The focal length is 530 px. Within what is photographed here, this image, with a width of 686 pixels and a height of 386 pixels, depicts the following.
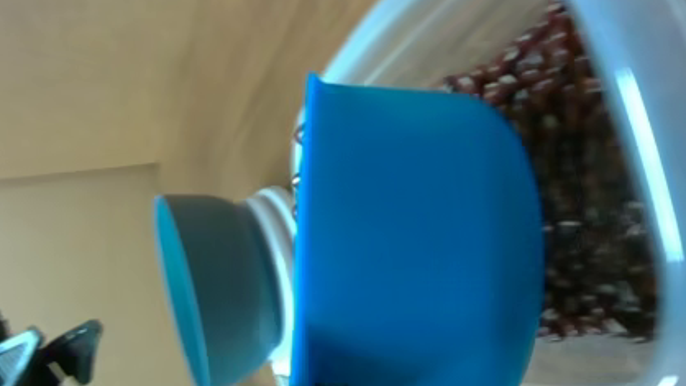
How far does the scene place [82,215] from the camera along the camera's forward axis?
45.22 inches

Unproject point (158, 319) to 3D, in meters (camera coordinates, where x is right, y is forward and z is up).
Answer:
(-0.416, 1.157, -0.284)

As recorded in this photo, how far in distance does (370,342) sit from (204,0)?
22.76 inches

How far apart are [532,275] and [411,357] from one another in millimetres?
31

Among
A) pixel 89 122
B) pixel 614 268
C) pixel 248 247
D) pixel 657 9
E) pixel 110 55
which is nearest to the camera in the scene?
pixel 657 9

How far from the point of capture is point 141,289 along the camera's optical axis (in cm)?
115.8

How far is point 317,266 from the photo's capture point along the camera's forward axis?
0.312 feet

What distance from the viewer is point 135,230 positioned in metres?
1.183

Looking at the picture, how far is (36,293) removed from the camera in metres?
1.077

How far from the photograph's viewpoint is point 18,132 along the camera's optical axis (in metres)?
0.875

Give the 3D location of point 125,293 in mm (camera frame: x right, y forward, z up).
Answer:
(-485, 1144, -223)

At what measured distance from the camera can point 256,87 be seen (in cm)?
47.9

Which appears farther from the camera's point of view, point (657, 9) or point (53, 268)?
point (53, 268)

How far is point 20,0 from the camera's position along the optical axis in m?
0.556

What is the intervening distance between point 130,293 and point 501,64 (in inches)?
45.08

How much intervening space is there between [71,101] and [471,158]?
0.846 m

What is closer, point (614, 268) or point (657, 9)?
point (657, 9)

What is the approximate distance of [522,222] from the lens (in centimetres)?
11.0

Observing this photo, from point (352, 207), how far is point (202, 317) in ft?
0.892

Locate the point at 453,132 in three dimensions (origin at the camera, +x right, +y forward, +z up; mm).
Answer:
(22, 111, 12)

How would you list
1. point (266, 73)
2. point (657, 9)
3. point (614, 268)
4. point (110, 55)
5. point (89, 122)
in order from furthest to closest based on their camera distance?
1. point (89, 122)
2. point (110, 55)
3. point (266, 73)
4. point (614, 268)
5. point (657, 9)

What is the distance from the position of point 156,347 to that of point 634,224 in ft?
3.847

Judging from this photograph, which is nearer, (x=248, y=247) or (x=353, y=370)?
(x=353, y=370)
